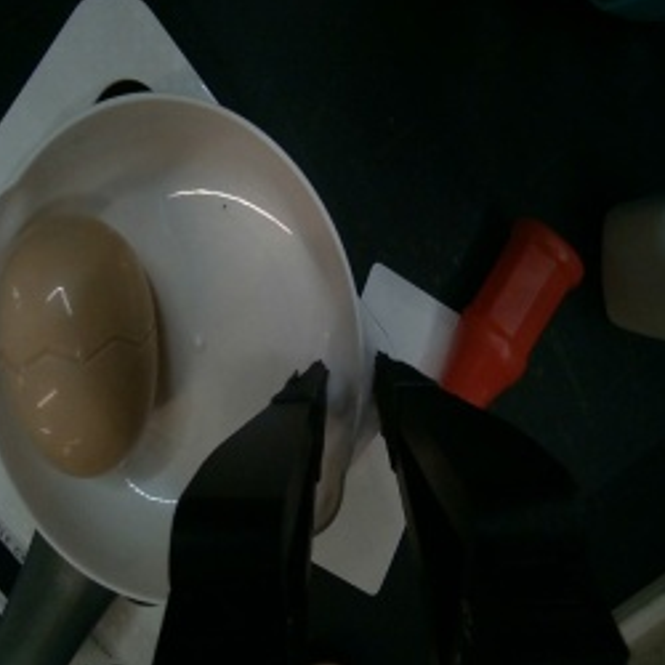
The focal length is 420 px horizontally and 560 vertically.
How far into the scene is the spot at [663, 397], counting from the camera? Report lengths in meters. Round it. I'd say 0.18 m.
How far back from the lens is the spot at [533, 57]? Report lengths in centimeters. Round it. About 16 cm from the camera.
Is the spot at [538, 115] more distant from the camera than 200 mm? No.
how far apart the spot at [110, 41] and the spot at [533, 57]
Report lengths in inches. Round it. It comes to 6 in.
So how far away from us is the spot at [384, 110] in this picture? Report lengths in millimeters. I'd estimate 162 mm.
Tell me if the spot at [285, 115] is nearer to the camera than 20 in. Yes.
